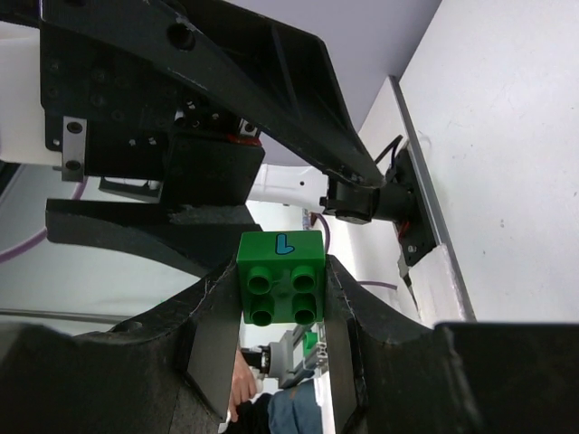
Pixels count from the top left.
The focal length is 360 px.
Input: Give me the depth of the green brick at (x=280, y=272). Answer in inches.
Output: about 5.0 inches
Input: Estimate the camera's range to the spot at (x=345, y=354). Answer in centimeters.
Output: about 7.2 centimeters
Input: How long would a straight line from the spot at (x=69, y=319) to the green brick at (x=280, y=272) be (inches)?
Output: about 103.6 inches
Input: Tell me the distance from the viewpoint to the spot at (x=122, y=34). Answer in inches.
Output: about 4.4 inches
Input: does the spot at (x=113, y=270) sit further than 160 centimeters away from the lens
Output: yes
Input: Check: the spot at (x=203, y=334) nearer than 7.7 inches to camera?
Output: yes
